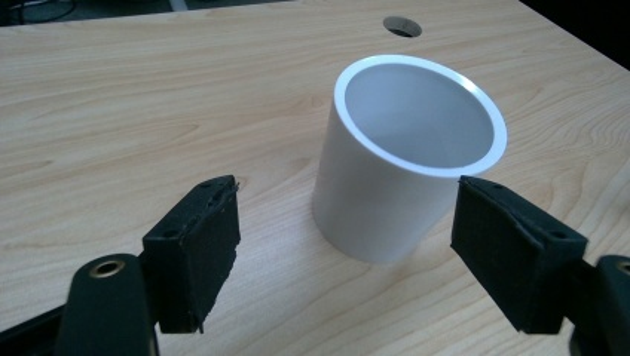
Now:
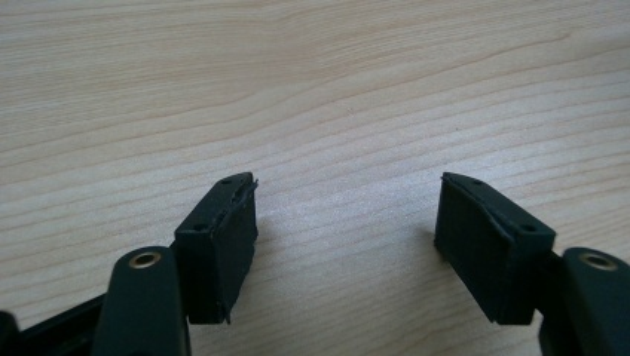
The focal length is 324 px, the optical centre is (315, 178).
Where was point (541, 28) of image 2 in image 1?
[353, 261]
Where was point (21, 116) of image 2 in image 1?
out of view
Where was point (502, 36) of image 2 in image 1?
[322, 275]
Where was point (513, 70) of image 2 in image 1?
[328, 316]
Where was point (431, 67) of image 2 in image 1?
[262, 326]
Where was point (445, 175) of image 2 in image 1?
on the gripper
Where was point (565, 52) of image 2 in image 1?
[368, 287]
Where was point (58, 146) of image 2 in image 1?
out of view
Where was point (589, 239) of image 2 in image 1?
out of view
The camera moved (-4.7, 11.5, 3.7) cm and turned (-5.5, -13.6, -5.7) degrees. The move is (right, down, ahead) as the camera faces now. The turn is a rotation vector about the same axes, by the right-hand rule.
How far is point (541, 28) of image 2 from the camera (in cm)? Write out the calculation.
Match in image 1: (353, 261)
Lens distortion: small
Without the rotation = (353, 261) rotated by (5.5, 13.6, 5.7) degrees = (426, 239)
Disparity in y = 239 - 28 = 211 px
Pixels from centre = 239 - 178 = 61 px
Depth = (focal length * move down - pixels from centre * move ahead) / disparity = (324 * 11.5 - 61 * 3.7) / 211 = (3726 - 225.7) / 211 = 3500.3 / 211 = 16.6 cm
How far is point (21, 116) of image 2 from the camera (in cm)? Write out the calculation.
Match in image 1: out of view, so can't triangulate
Depth ~ 13.7 cm
